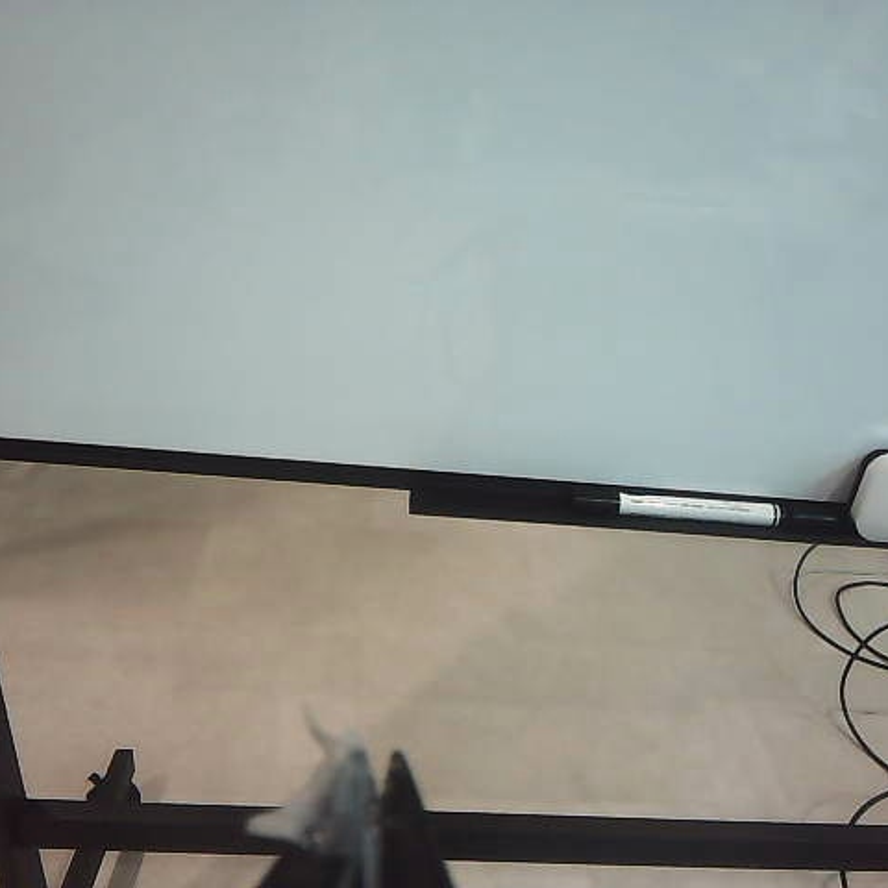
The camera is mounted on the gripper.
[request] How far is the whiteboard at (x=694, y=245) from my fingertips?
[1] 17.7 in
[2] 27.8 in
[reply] 1
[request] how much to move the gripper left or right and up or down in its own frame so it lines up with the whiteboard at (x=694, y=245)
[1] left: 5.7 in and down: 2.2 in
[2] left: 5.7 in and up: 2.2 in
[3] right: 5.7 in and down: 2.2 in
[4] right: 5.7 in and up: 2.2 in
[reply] 3
